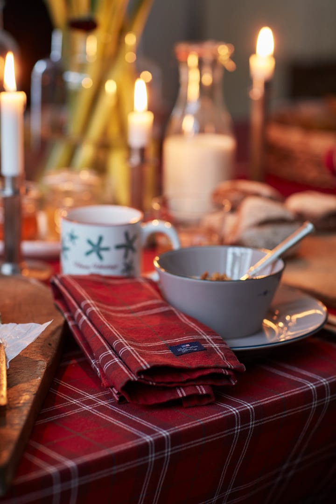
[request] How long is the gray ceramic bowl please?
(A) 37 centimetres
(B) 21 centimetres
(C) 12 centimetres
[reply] C
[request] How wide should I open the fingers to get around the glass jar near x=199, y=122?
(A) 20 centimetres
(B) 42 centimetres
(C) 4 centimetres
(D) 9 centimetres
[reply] D
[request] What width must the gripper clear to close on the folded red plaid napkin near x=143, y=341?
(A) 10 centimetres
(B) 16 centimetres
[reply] A
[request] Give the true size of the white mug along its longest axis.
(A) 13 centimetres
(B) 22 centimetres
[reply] A
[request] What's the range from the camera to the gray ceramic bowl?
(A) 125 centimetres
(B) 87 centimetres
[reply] B
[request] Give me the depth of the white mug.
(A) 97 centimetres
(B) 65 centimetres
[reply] A
